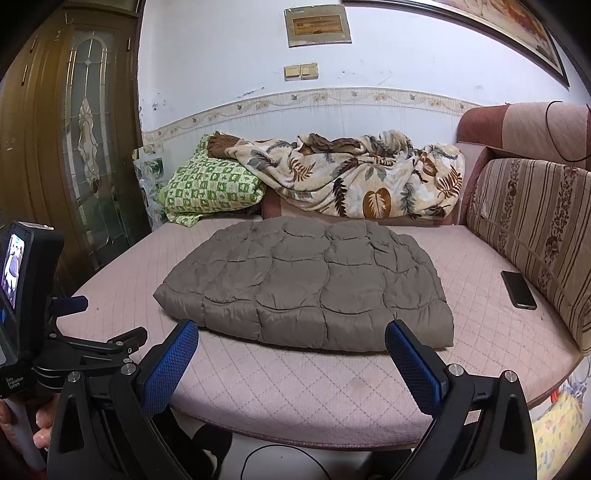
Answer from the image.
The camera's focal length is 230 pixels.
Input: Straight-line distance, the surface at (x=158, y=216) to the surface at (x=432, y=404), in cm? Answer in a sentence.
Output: The surface at (x=432, y=404) lies at a distance from the surface at (x=158, y=216) of about 143.3cm.
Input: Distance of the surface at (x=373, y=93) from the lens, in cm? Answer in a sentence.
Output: The z-distance from the camera to the surface at (x=373, y=93) is 86.6cm.
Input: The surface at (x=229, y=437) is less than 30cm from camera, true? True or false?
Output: False
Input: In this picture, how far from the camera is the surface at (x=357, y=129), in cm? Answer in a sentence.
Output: The distance between the lens and the surface at (x=357, y=129) is 97.3cm.
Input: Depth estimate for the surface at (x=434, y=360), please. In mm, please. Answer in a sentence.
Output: Relative to the camera, the surface at (x=434, y=360) sits at a depth of 74mm.
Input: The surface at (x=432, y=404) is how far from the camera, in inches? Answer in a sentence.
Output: The surface at (x=432, y=404) is at a depth of 2.3in.
